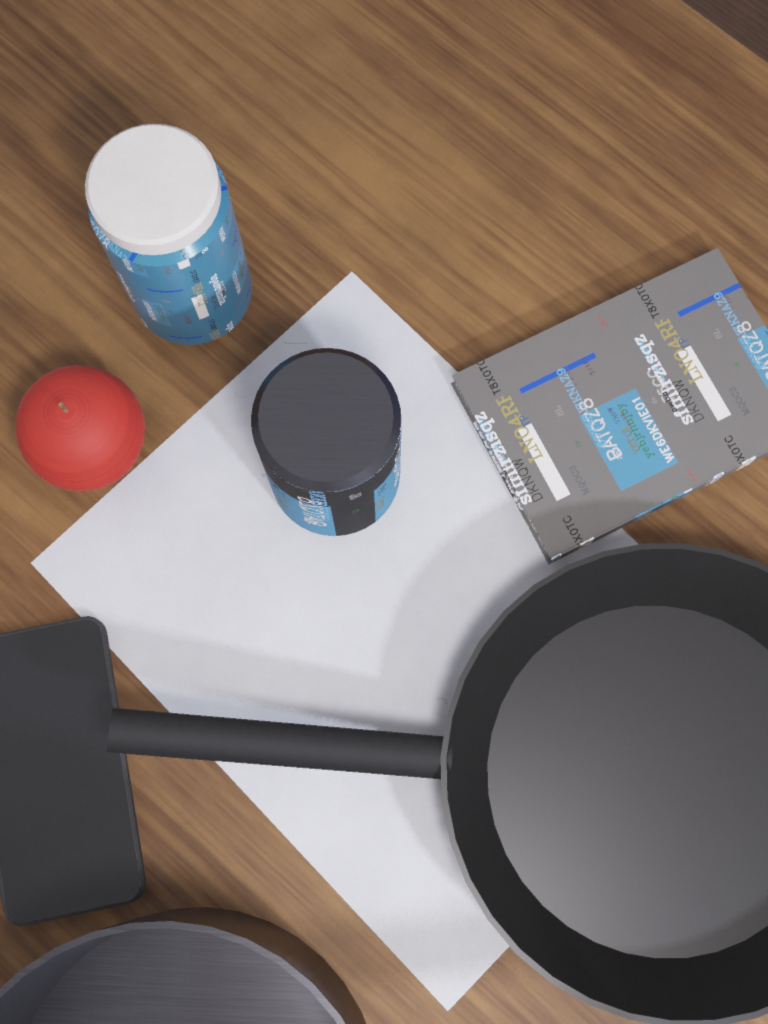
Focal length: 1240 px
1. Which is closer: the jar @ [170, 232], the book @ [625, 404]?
the jar
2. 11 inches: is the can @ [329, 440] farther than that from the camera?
yes
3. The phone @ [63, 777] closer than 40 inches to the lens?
yes
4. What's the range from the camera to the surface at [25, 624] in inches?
27.3 inches
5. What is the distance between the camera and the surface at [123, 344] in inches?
28.7 inches
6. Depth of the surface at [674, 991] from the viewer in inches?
24.4 inches
